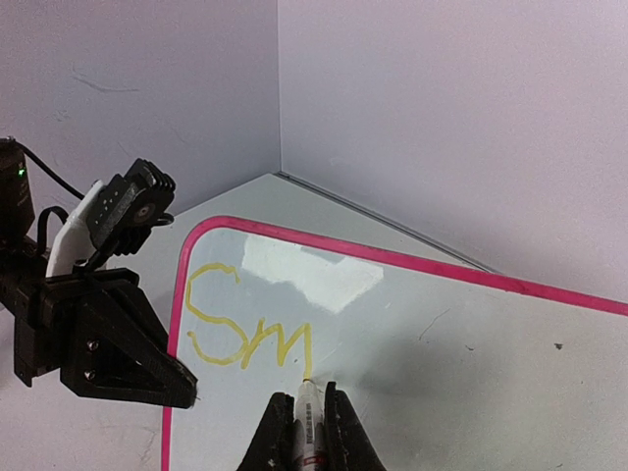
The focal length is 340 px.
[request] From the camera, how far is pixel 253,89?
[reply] roughly 692 millimetres
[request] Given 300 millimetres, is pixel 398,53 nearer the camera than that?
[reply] no
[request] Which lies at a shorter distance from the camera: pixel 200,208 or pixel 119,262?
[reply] pixel 119,262
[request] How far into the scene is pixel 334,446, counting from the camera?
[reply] roughly 65 millimetres
